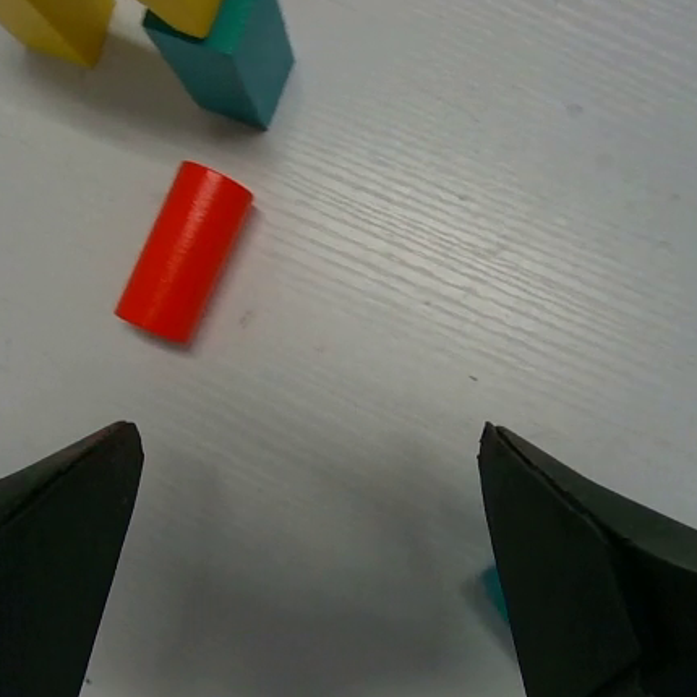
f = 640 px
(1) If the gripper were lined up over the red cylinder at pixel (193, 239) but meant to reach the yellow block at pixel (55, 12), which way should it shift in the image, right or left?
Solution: Left.
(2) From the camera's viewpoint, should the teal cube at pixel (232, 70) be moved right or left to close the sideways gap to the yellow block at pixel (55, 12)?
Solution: Left.
